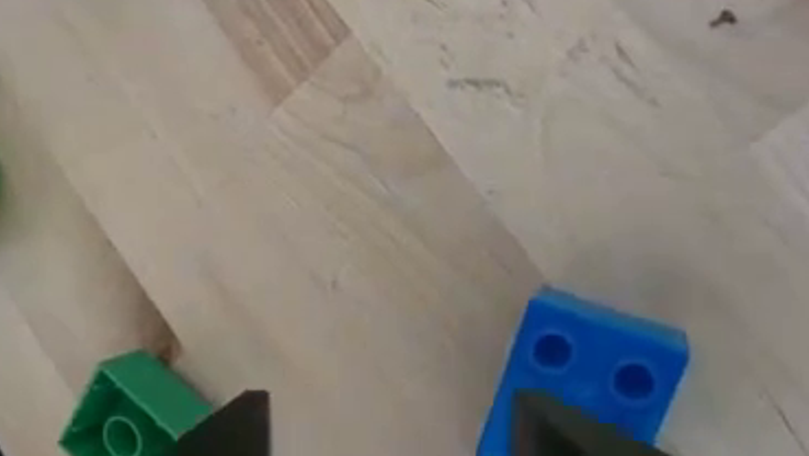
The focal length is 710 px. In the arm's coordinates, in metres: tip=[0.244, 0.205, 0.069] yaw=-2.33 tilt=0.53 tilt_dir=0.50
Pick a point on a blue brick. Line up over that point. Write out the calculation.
Blue brick: pixel (593, 356)
Spot straight below the gripper: (502, 325)
Offset right in the image ≈ 0.023 m
Offset up in the image ≈ 0.001 m
Image right, in the arm's axes = (cos(yaw), sin(yaw)) = (cos(-2.33), sin(-2.33)) = (-0.688, -0.725)
Image up, in the arm's axes = (-sin(yaw), cos(yaw)) = (0.725, -0.688)
Move = offset right · image right + offset up · image up = 0.023 · (-0.688, -0.725) + 0.001 · (0.725, -0.688) = (-0.015, -0.017) m
New position = tip + move = (0.244, 0.205) + (-0.015, -0.017) = (0.229, 0.188) m
Length of the move = √((-0.015)² + (-0.017)²) = 0.023 m
Lined up to begin with (within 0.02 m)? 0.023 ≥ 0.02, so no
